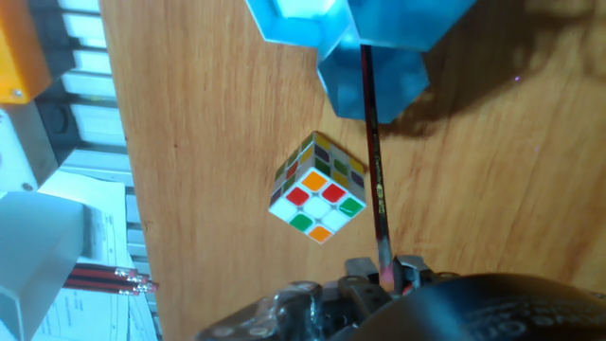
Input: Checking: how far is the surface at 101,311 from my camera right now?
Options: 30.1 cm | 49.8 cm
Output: 49.8 cm
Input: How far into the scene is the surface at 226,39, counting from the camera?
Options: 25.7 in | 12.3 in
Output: 12.3 in
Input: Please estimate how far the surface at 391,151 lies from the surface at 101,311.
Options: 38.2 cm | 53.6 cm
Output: 38.2 cm
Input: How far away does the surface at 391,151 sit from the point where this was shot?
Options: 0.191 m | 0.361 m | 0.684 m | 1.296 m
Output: 0.361 m
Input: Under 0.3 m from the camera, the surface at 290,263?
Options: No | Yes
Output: No
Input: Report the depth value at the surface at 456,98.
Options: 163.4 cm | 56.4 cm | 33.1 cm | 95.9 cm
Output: 33.1 cm
